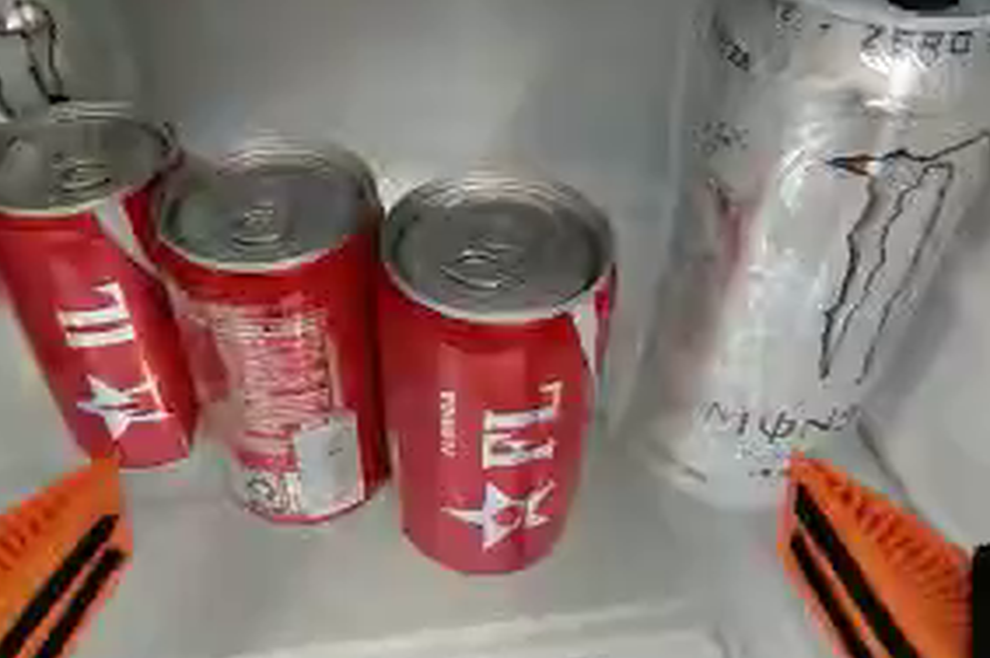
Operator: Pulling the big silver can at (834, 211) toward the side edge of the photo it's closest to: right or left?
Robot: right
Operator: Suppose the end red can at (495, 390) is dragged straight away from the big silver can at (834, 211). Which way does it move in the camera's view, right or left?
Robot: left
